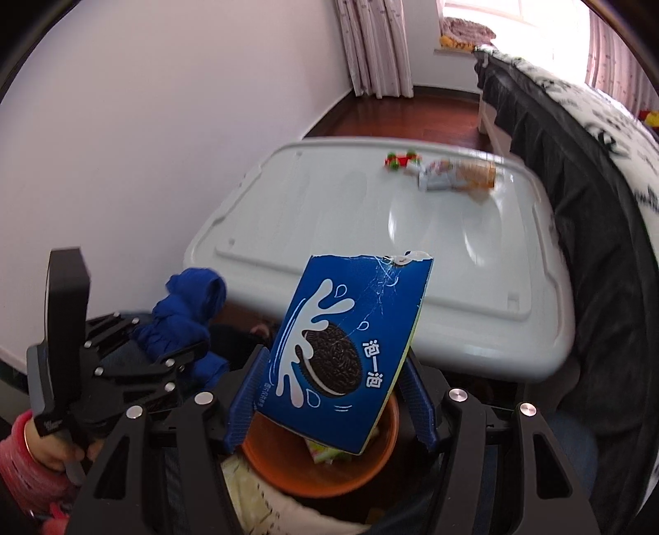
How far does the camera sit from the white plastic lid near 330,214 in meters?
0.411
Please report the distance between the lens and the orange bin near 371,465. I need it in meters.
0.297
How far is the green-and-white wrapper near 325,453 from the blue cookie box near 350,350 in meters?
0.451
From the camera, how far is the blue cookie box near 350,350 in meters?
0.091
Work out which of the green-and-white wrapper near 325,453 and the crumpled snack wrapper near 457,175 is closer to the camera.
crumpled snack wrapper
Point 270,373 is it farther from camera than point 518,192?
No
